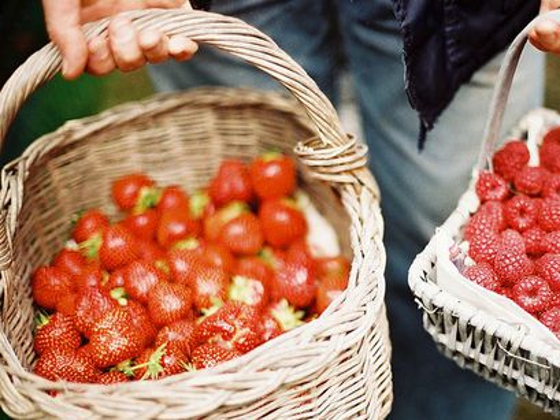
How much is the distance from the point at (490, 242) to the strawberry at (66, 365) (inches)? 10.0 in.
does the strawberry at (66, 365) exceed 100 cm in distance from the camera No.
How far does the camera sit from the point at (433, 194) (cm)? 85.0 cm.
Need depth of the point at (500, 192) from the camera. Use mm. 686 mm.
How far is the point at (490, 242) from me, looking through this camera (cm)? 65.2 cm.
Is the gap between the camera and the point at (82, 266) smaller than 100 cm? Yes.
